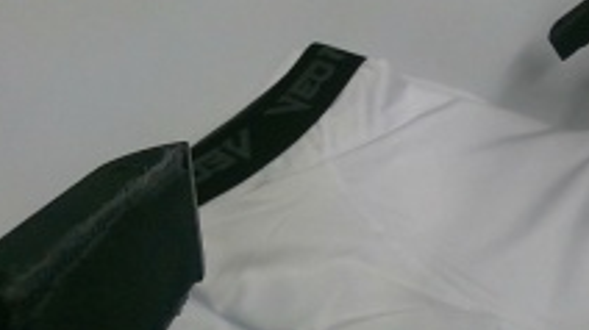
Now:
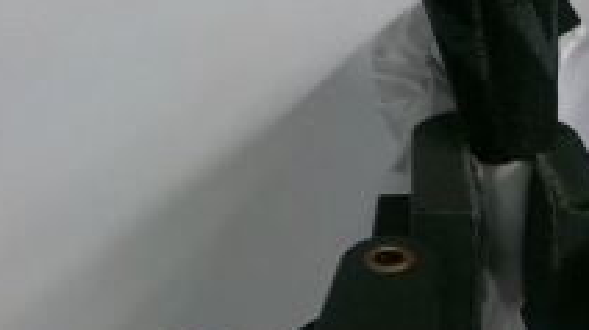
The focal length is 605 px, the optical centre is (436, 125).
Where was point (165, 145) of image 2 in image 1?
[131, 131]
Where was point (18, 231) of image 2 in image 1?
[32, 191]
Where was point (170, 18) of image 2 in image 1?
[131, 55]
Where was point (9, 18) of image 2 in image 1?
[16, 68]
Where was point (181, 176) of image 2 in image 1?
[143, 147]
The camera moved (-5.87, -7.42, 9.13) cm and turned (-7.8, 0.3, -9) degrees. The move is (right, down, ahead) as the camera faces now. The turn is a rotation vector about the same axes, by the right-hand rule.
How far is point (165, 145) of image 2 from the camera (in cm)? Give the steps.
In image 1: (131, 131)
Lens distortion: small
With the camera's turn undone = (131, 131) rotated by (7.8, -0.3, 9) degrees = (132, -1)
Parallax in y = -1 − 145 = -146 px
Pixels from centre = -1 − 125 = -126 px
Depth = (focal length × move down − pixels from centre × move ahead) ÷ parallax = (605 × (-7.42) − (-126) × 9.13) ÷ (-146) = (-4489.1 − (-1150.38)) ÷ (-146) = -3338.72 ÷ (-146) = 22.9 cm
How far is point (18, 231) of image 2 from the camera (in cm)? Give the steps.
In image 1: (32, 191)
Lens distortion: small
With the camera's turn undone = (32, 191) rotated by (7.8, -0.3, 9) degrees = (28, 44)
Parallax in y = 44 − 231 = -187 px
Pixels from centre = 44 − 125 = -81 px
Depth = (focal length × move down − pixels from centre × move ahead) ÷ parallax = (605 × (-7.42) − (-81) × 9.13) ÷ (-187) = (-4489.1 − (-739.53)) ÷ (-187) = -3749.57 ÷ (-187) = 20.1 cm
